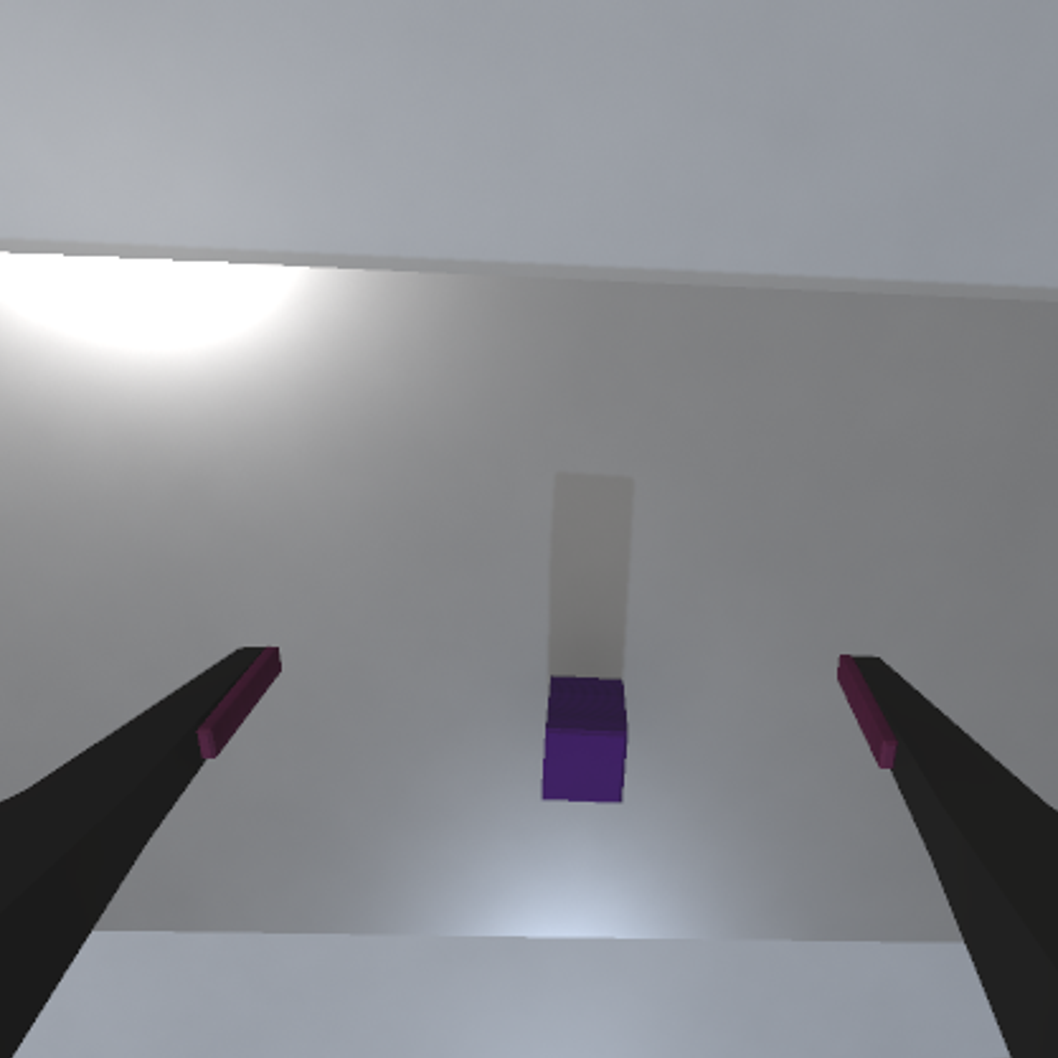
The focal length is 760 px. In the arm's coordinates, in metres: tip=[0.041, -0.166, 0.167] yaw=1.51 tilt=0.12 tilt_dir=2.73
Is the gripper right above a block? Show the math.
Block: pixel (584, 739)
Going straight down, the gripper lands at: (570, 516)
Error right in the picture ~ 0.005 m
Error up in the picture ~ -0.055 m
Picture right, in the arm's axes = (cos(yaw), sin(yaw)) = (cos(1.51), sin(1.51)) = (0.061, 0.998)
Picture up, in the arm's axes = (-sin(yaw), cos(yaw)) = (-0.998, 0.061)
Move = error right * picture right + error up * picture up = 0.005 * (0.061, 0.998) + (-0.055) * (-0.998, 0.061) = (0.055, 0.002) m
New position = tip + move = (0.041, -0.166) + (0.055, 0.002) = (0.096, -0.164) m
Length of the move = sqrt(0.055**2 + 0.002**2) = 0.055 m
Lined up (within 0.02 m)? 0.055 >= 0.02, so no
